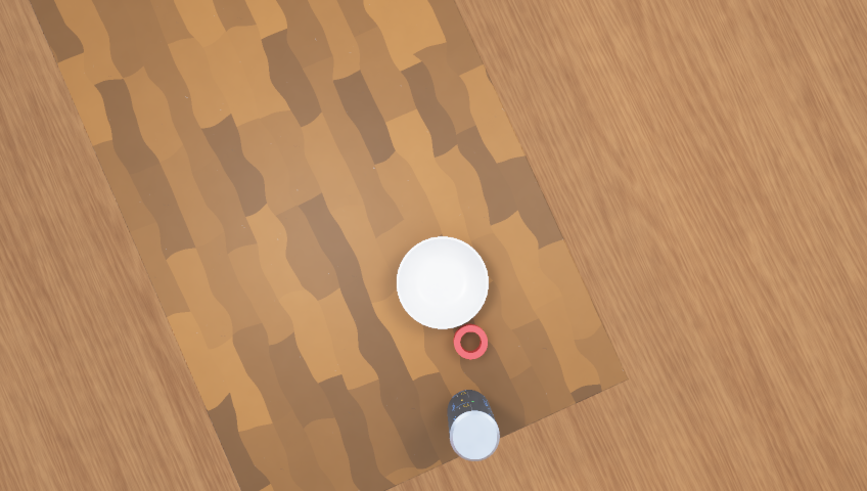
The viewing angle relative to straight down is 2 degrees.
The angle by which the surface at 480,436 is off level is 0 degrees.
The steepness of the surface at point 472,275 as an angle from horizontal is 41 degrees.
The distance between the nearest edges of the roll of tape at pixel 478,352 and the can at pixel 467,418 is 0.049 metres.
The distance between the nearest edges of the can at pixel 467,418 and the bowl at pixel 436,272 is 0.101 metres.
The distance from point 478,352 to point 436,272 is 0.137 metres.
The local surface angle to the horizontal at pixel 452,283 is 0 degrees.
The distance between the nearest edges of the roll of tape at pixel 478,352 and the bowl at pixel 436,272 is 0.013 metres.
